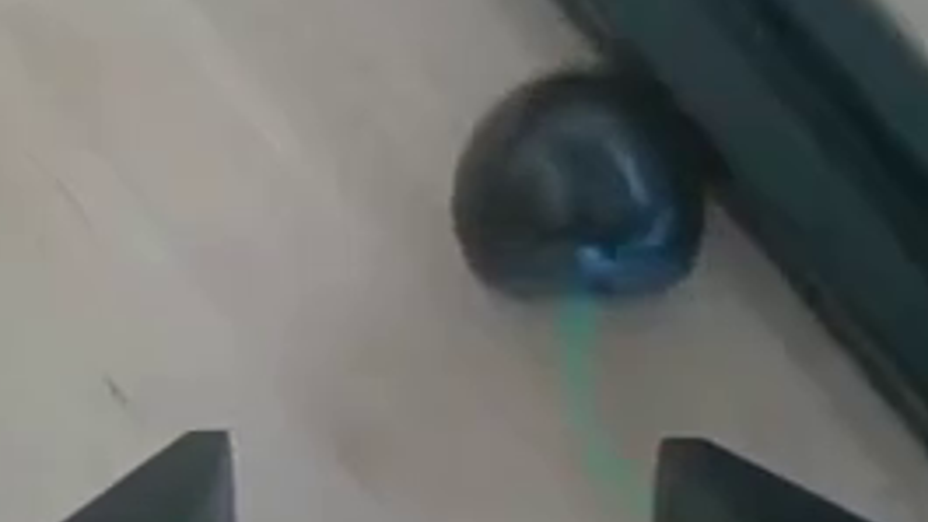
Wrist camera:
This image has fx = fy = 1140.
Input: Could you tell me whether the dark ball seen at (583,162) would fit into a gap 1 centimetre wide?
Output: No.
